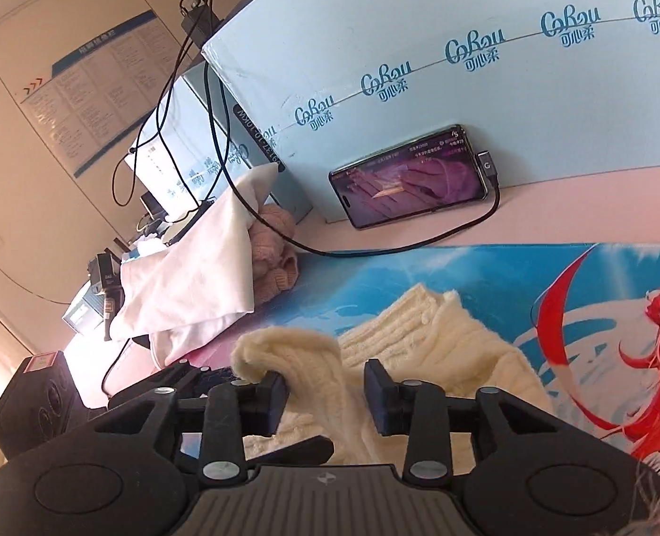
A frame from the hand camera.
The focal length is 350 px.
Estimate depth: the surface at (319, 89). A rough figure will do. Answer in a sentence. The range from the camera to the surface at (319, 89) is 32cm.
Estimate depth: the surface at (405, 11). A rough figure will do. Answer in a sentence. The range from the camera to the surface at (405, 11) is 23cm.
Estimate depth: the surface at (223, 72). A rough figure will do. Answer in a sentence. The range from the camera to the surface at (223, 72) is 34cm.
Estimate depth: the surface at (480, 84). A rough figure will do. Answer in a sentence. The range from the camera to the surface at (480, 84) is 25cm.
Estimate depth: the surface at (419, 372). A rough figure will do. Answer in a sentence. The range from the camera to the surface at (419, 372) is 16cm.
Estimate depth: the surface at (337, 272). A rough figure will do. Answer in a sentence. The range from the camera to the surface at (337, 272) is 36cm.
